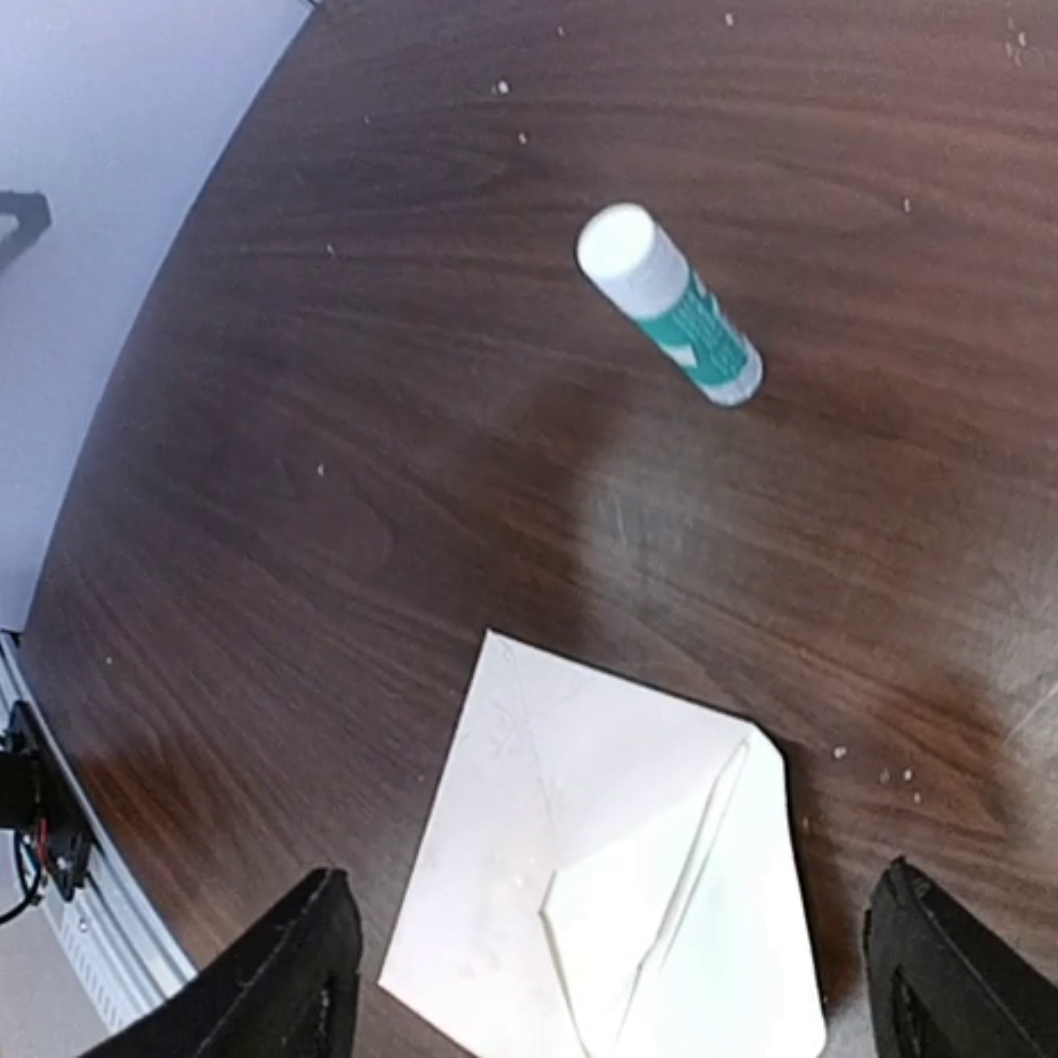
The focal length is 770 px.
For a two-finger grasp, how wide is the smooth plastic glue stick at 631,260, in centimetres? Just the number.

2.2

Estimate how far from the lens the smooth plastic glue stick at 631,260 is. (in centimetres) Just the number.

19.4

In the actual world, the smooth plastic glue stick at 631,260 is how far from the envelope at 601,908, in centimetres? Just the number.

20.5

